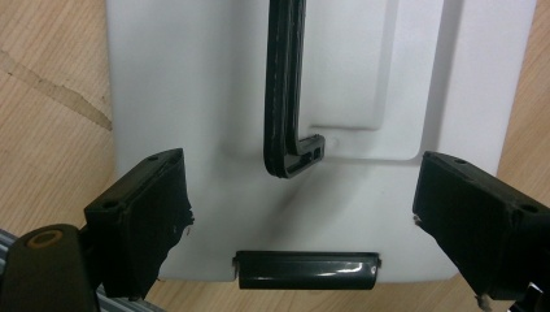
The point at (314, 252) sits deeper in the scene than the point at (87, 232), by 2.8 inches.
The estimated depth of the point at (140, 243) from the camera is 2.7 inches.
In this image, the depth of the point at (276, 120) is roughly 3.1 inches.
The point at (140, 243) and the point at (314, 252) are 3.5 inches apart.
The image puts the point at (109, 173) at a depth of 5.7 inches.
